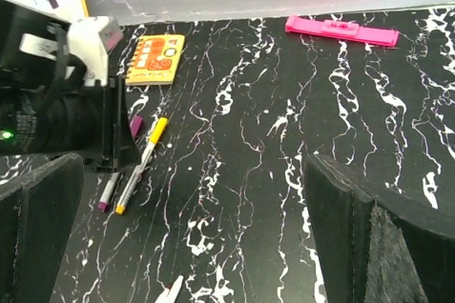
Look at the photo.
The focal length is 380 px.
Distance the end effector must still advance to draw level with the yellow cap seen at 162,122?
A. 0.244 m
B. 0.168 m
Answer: A
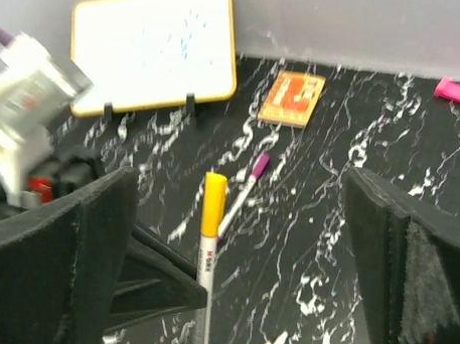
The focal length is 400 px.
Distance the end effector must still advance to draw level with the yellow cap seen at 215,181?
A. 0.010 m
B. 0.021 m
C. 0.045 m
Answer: C
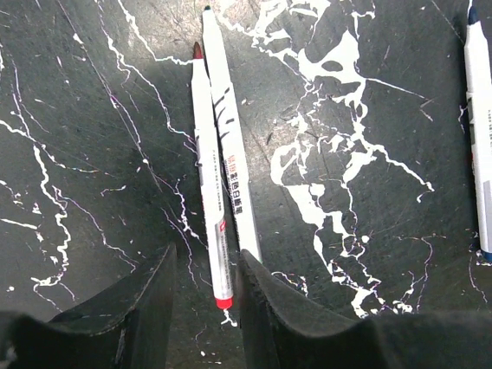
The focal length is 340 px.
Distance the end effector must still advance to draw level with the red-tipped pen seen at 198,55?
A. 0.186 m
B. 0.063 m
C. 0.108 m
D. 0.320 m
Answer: B
